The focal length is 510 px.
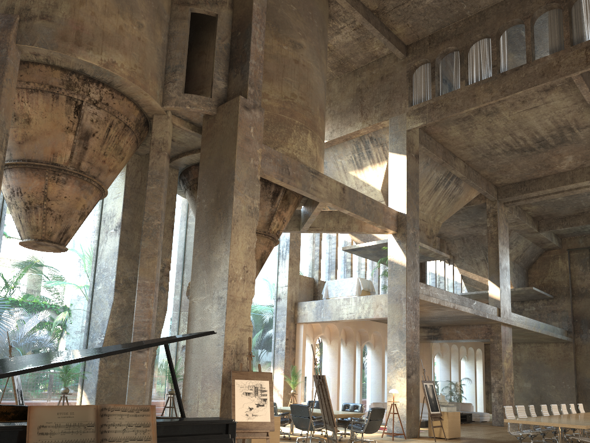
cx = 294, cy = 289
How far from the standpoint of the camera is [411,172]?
588 inches

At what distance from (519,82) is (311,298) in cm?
932

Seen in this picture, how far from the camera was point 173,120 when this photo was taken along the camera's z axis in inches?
391

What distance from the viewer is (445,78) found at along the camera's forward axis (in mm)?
18119

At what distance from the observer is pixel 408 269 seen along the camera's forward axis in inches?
562

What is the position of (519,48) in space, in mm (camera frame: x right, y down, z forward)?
(8188, -8815, 18475)

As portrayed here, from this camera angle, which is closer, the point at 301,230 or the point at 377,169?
the point at 301,230

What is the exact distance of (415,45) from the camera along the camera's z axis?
1521 cm

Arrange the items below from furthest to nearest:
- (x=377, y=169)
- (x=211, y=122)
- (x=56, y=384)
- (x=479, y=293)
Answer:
(x=56, y=384) → (x=479, y=293) → (x=377, y=169) → (x=211, y=122)

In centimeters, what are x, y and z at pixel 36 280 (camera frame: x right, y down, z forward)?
(-2399, -93, 4690)

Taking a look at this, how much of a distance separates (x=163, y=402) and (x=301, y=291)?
27057 millimetres

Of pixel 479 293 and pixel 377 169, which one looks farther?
pixel 479 293

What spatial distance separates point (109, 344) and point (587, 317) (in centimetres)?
2424

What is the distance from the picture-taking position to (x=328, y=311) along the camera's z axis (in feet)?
53.8

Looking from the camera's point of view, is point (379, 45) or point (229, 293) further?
point (379, 45)

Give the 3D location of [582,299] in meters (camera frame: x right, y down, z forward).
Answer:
(14.91, 0.47, 26.23)

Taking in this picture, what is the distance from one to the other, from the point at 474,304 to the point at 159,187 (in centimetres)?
1255

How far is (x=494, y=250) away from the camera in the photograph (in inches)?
790

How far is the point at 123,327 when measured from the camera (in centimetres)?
1107

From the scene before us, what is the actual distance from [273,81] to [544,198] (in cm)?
1329

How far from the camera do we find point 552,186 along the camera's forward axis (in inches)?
745

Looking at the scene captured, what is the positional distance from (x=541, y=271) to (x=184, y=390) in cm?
2423

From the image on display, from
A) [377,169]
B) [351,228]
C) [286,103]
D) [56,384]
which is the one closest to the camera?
[286,103]
